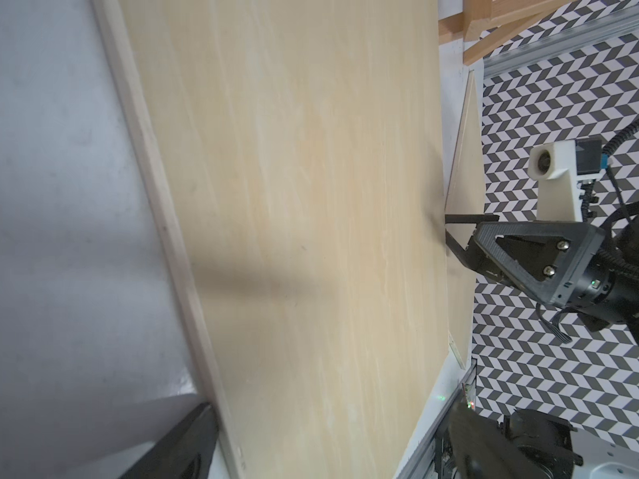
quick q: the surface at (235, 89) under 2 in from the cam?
no
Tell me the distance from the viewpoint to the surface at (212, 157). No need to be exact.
9 cm
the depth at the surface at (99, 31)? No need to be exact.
7 cm
